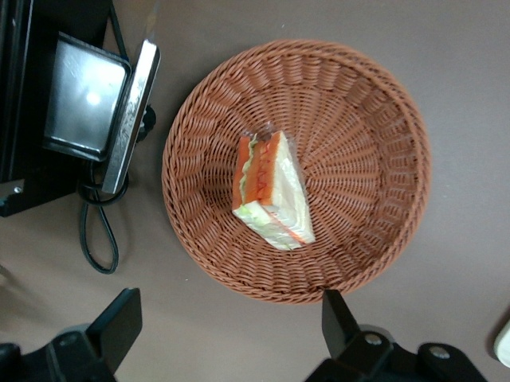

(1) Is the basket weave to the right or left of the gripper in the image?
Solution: right
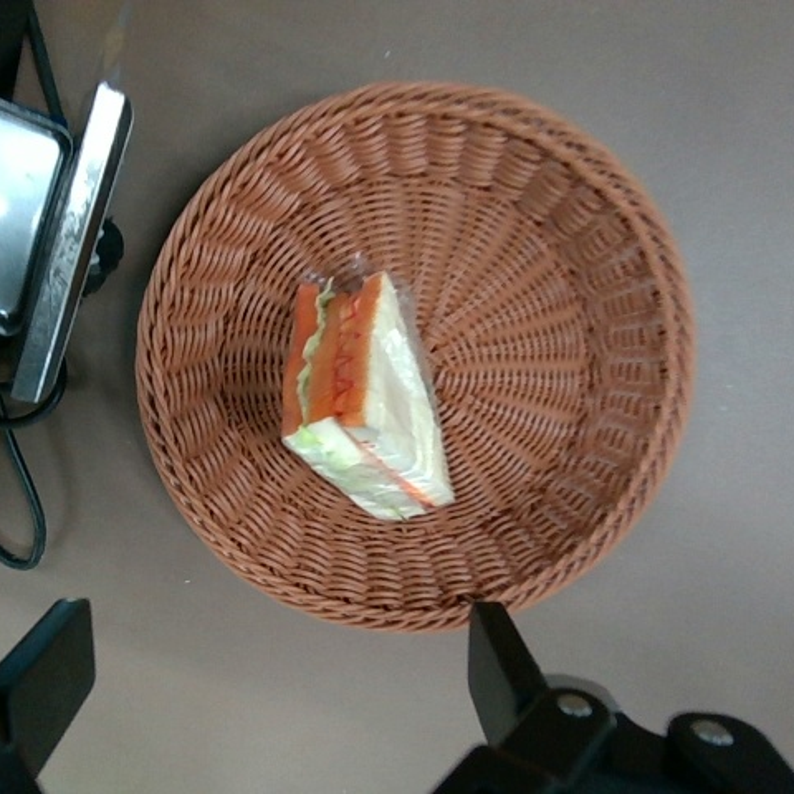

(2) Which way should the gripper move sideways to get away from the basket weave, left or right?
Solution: left
